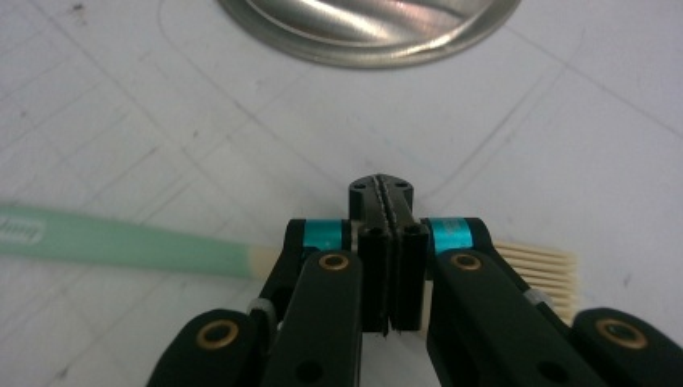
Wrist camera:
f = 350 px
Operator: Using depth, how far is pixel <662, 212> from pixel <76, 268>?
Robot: 18 centimetres.
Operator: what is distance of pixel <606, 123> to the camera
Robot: 12 centimetres.
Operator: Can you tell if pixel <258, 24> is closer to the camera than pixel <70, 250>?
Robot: Nope.
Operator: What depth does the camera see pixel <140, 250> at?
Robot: 11 centimetres.
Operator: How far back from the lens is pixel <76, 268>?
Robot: 10 centimetres.
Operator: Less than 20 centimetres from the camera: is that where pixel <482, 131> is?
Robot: Yep.
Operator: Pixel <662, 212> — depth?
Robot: 11 centimetres.
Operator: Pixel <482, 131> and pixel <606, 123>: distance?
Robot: 4 centimetres.
